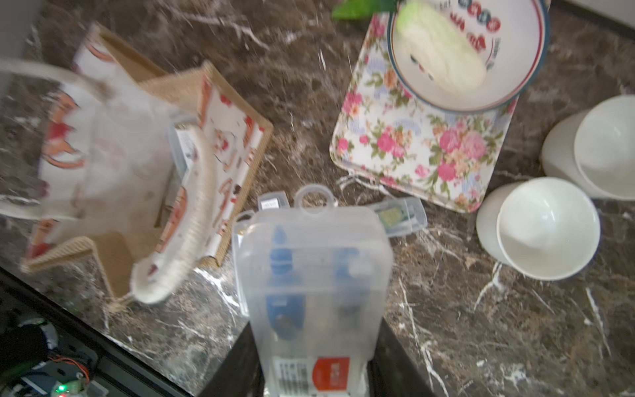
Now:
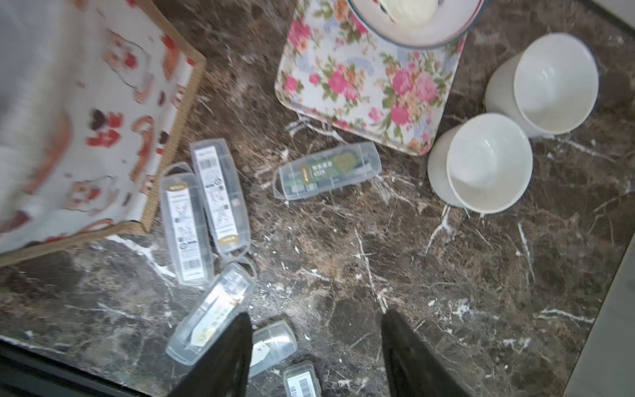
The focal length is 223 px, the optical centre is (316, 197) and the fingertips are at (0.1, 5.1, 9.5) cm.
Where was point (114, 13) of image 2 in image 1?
[219, 116]
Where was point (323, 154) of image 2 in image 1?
[370, 207]
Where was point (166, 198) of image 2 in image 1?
[236, 240]
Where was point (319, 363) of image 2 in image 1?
out of view
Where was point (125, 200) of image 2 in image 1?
[207, 242]
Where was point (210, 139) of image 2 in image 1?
[274, 192]
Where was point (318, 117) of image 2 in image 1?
[367, 174]
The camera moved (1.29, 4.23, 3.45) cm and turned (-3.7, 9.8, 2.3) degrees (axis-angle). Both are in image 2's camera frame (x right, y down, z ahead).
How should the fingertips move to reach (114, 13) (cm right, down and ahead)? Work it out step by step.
Same point in image 1: (219, 116)
Lens distortion: small
Without the rotation = (219, 116) rotated by (3.7, -9.8, -2.3) degrees = (162, 95)
Parallax in y = 95 - 13 = 82 px
Pixels from centre = 95 - 197 = -102 px
Depth = (focal length × move down - pixels from centre × move ahead) / parallax = (223 × 4.23 - (-102) × 3.45) / 82 = (943.29 - (-351.9)) / 82 = 1295.19 / 82 = 15.8 cm
Right of the camera ≈ -14.4 cm
Down from the camera ≈ -12.2 cm
From the fingertips = (right, down, depth) - fingertips = (-14.4, -12.2, 15.8) - (0.1, 5.1, 9.5) = (-14.5, -17.3, 6.3) cm
Between the fingers? no
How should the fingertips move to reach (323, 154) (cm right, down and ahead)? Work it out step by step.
Same point in image 1: (370, 207)
Lens distortion: small, but non-square pixels can throw off triangulation
Depth ≈ 28.2 cm
Right of the camera ≈ 0.9 cm
Down from the camera ≈ -5.1 cm
From the fingertips = (right, down, depth) - fingertips = (0.9, -5.1, 28.2) - (0.1, 5.1, 9.5) = (0.8, -10.2, 18.7) cm
Between the fingers? no
